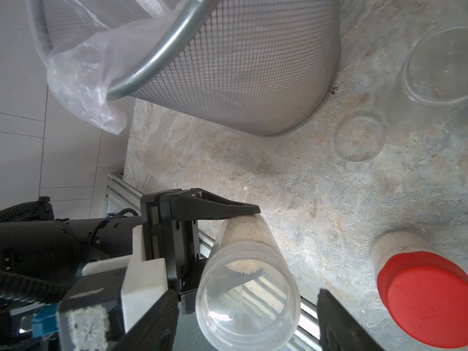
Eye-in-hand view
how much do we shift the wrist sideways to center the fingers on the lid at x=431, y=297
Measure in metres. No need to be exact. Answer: Right: 0.16 m.
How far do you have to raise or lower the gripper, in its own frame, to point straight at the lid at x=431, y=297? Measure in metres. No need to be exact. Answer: Down: 0.07 m.
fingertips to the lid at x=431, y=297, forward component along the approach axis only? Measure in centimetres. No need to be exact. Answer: About 5 cm.
